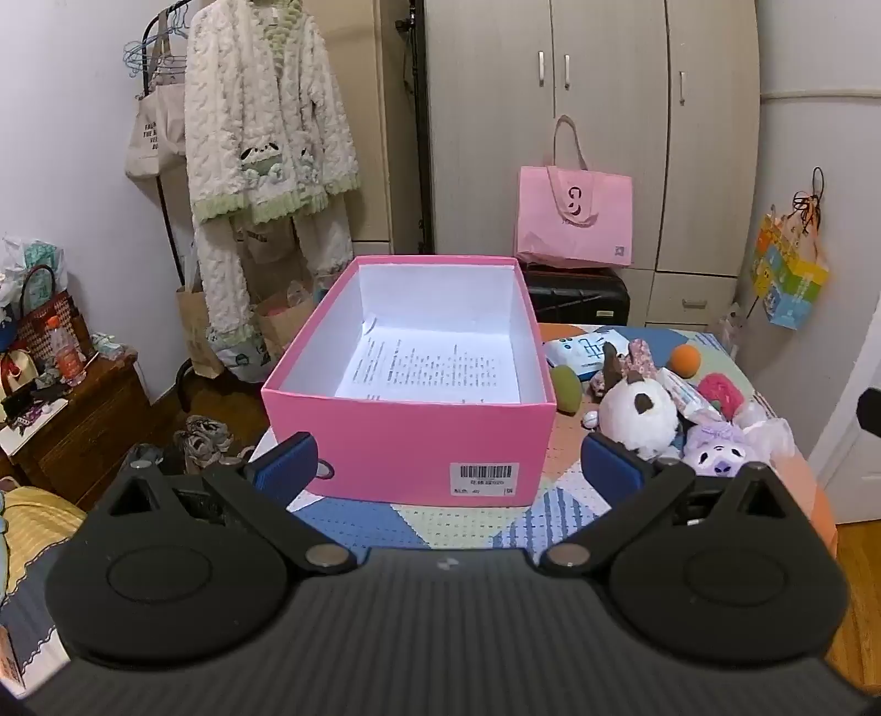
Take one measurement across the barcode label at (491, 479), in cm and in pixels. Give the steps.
Real size ≈ 4.9 cm
Edge pixels: (450, 479), (516, 479)
Size in pixels = 516 - 450 = 66 px
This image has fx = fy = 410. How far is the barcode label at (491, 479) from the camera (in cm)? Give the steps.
Distance from the camera = focal length * real size / size in pixels = 410 * 4.9 / 66 = 30.4 cm
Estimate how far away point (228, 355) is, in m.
1.22
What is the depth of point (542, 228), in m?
1.03
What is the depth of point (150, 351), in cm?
122.3
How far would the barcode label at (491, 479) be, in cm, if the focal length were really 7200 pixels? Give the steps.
Distance from the camera = focal length * real size / size in pixels = 7200 * 4.9 / 66 = 534.5 cm
